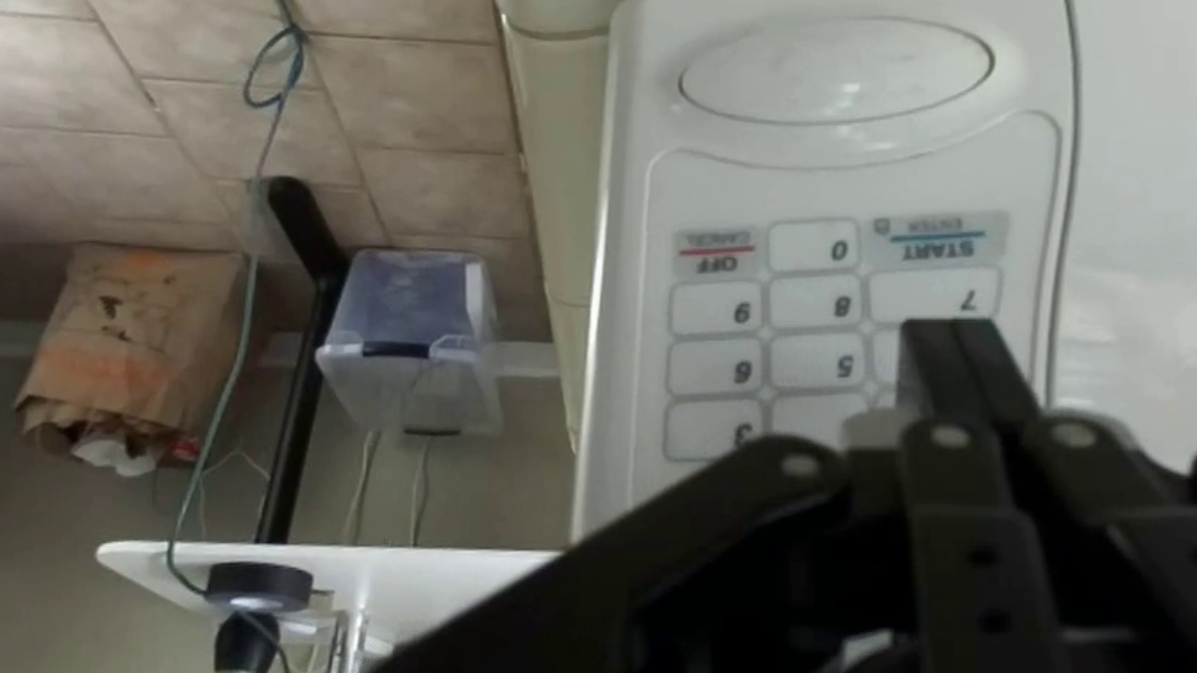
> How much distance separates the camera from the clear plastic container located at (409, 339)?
Estimated at 217.5 centimeters.
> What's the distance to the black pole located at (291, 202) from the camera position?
Depth: 204.2 centimeters.
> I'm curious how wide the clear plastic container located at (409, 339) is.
Close to 32.5 centimeters.
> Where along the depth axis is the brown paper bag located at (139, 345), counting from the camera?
Roughly 212.9 centimeters.
